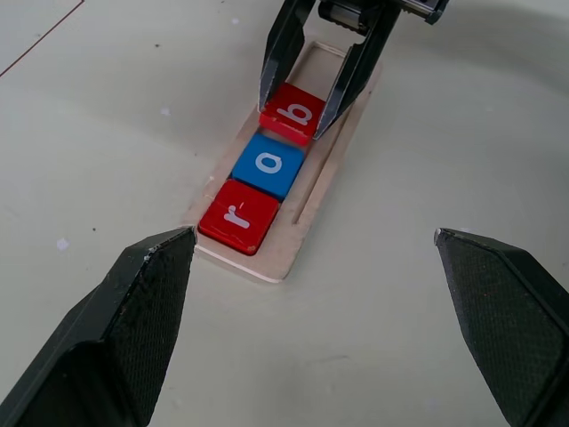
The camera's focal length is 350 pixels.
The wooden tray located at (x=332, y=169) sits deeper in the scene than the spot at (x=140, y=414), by 0.13 m.
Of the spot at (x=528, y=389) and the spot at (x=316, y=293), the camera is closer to the spot at (x=528, y=389).
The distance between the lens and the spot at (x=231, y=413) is 0.14 m.
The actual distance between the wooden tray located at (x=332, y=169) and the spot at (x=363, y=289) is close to 0.07 m.
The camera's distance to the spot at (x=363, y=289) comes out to 0.17 m.
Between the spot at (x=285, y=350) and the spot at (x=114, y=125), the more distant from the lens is the spot at (x=114, y=125).
